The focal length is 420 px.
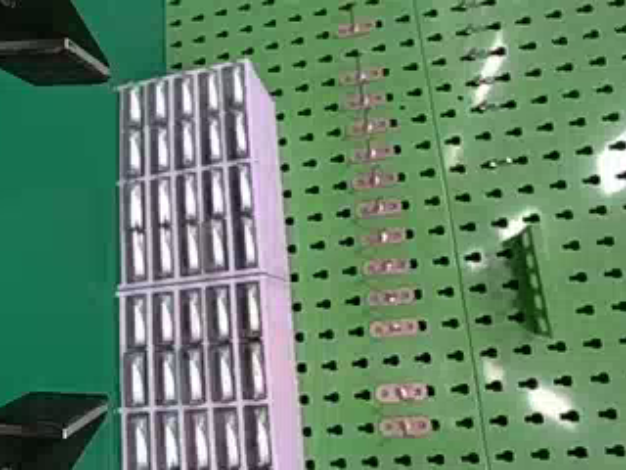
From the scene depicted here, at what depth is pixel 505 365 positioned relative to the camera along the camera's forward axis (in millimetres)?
638

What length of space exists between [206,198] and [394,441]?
46.8 cm

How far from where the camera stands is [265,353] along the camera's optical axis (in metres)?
0.56

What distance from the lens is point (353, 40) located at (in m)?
0.79

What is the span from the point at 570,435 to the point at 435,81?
0.60m

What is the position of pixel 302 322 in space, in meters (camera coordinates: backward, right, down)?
(-0.708, -0.018, 0.146)

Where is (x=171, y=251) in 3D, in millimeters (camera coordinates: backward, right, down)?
(-610, -205, 24)

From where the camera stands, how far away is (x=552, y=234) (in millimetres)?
660

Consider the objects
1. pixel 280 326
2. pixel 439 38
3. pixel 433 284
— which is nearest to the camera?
pixel 280 326

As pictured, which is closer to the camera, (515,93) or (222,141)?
(222,141)

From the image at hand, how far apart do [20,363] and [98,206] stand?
23.5 cm

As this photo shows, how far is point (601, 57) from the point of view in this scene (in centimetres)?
69.5

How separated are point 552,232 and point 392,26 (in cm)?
45.8

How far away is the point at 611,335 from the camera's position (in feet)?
2.03

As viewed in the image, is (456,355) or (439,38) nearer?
(456,355)

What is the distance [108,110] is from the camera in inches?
25.38

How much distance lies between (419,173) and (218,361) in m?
0.44

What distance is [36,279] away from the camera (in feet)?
1.55

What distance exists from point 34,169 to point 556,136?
0.75 meters

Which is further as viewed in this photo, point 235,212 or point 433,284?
point 433,284

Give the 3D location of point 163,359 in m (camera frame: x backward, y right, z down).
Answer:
(-0.577, -0.206, 0.171)

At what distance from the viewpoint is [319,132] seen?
764 millimetres

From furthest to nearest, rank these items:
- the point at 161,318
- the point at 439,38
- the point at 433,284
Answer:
the point at 439,38
the point at 433,284
the point at 161,318
